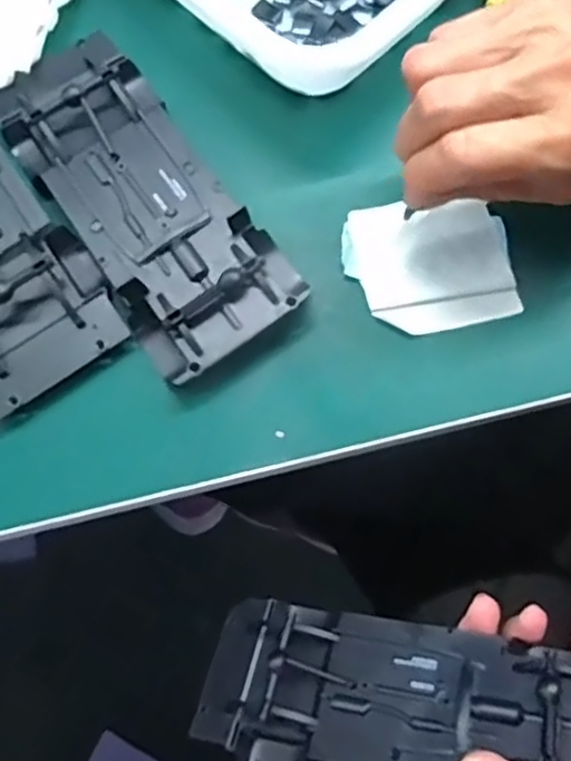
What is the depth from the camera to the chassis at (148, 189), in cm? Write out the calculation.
Opposite edges: (44, 57), (245, 342)
Actual size across the view ≈ 17.0 cm
Apparent size = √((245 - 44)² + (342 - 57)²) = 349 px
Focal length ≈ 700 px
Depth = focal length · actual size / apparent size = 700 · 17.0 / 349 = 34.1 cm
